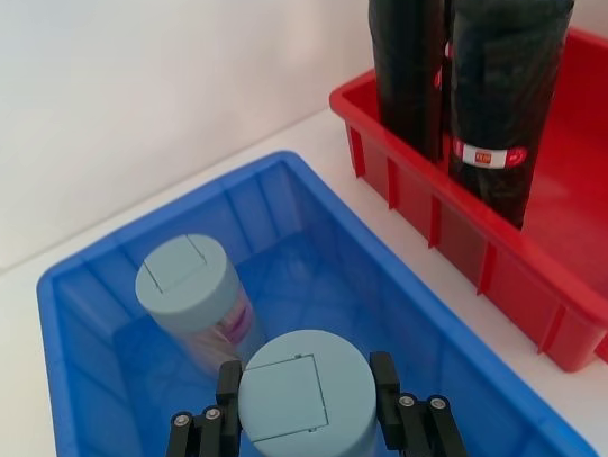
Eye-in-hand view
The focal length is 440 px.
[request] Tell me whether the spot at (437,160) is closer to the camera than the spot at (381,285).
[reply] no
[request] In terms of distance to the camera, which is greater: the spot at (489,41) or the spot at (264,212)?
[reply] The spot at (264,212) sits farther back.
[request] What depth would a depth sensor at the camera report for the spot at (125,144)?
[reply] I'd estimate 35.1 centimeters.
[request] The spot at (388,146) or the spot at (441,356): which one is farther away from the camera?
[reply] My answer is the spot at (388,146).
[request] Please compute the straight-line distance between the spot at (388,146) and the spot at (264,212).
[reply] Estimated: 9.1 centimeters.
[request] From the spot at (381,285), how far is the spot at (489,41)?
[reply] Estimated: 11.9 centimeters.
